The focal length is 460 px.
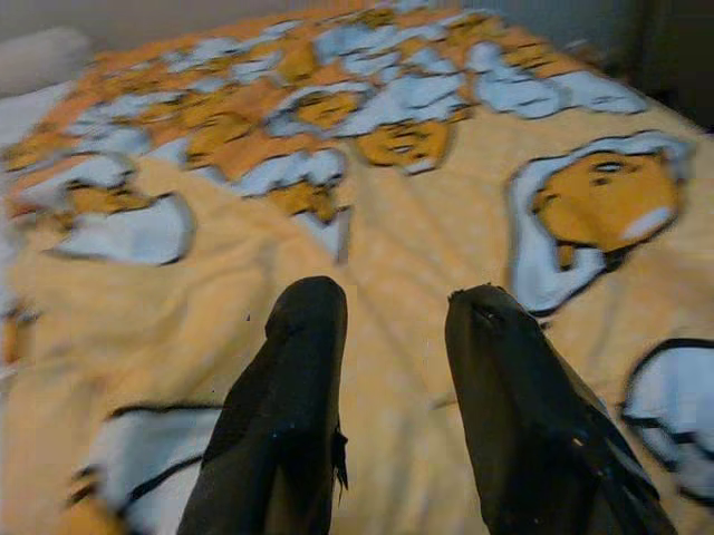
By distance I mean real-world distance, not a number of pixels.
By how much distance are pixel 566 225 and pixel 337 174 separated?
0.239m

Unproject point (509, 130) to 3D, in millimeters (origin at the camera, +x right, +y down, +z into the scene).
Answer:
(168, -158, 512)

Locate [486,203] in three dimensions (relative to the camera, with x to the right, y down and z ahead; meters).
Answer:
(0.116, -0.062, 0.420)

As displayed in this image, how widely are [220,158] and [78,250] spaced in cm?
23.5

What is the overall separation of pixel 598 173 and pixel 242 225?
13.11 inches

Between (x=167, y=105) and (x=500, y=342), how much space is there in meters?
0.877

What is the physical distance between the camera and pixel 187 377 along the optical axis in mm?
296

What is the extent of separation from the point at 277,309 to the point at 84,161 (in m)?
0.535

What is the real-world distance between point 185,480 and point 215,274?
0.570 ft

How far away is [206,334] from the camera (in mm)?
336

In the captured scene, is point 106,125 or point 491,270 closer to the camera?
point 491,270

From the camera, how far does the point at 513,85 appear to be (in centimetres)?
60.1

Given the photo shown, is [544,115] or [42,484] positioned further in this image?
[544,115]

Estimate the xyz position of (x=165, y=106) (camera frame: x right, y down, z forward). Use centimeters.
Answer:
(-34.4, -29.2, 80.8)

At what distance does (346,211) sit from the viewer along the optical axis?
1.469 feet

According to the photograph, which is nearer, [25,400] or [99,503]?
[99,503]

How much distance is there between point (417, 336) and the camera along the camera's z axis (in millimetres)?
330

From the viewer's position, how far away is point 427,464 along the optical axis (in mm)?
269

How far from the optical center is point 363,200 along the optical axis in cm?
45.7

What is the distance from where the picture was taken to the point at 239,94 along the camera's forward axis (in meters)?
0.768

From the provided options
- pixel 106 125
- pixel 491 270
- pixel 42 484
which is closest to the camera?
pixel 42 484

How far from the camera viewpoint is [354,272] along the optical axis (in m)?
0.387

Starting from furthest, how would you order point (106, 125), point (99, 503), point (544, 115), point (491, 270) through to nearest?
point (106, 125) > point (544, 115) > point (491, 270) > point (99, 503)
